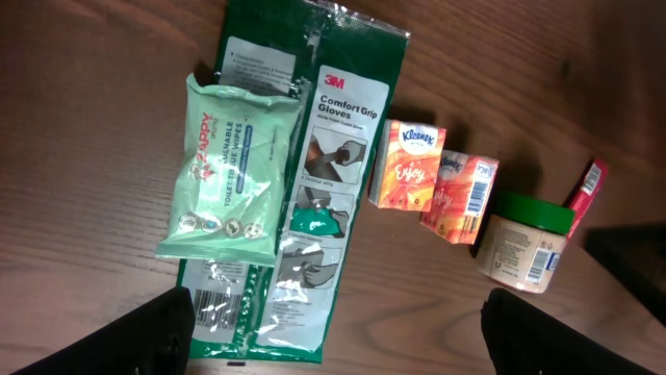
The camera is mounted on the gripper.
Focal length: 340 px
### How far does the barcode at (215, 305) sit from the gripper fingertips? I need it in mm. Answer in a sentence.
The fingertips are 212 mm from the barcode at (215, 305).

### How far does the green glove pack at (308, 51) sit from the gripper fingertips? I need it in mm. Answer in a sentence.
The fingertips are 211 mm from the green glove pack at (308, 51).

### How far does the jar at (523, 243) sit from the gripper fingertips? I need it in mm. Answer in a sentence.
The fingertips are 261 mm from the jar at (523, 243).

